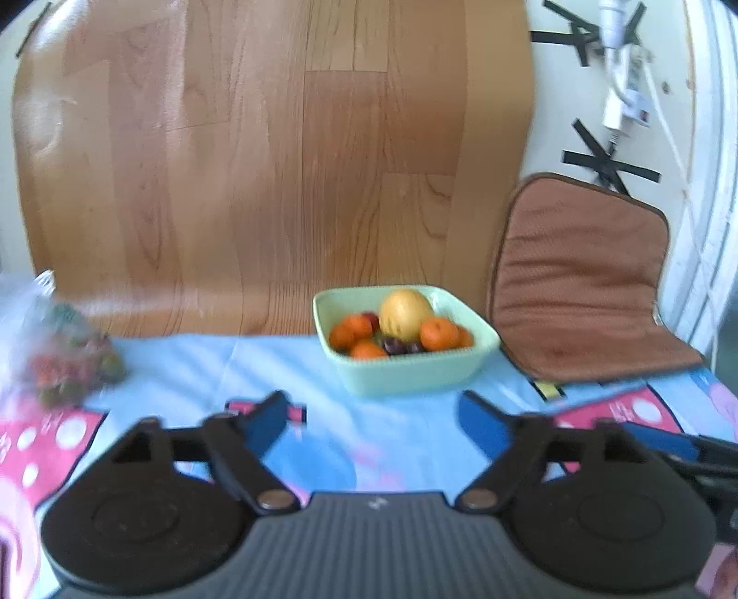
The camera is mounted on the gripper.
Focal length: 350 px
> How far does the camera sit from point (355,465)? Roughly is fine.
Estimated at 24 centimetres.
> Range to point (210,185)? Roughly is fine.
35 centimetres from the camera.
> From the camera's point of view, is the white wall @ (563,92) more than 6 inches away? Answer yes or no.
Yes.
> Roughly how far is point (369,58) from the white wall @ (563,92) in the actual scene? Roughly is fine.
Around 26 centimetres.
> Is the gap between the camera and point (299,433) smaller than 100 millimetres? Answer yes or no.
No.
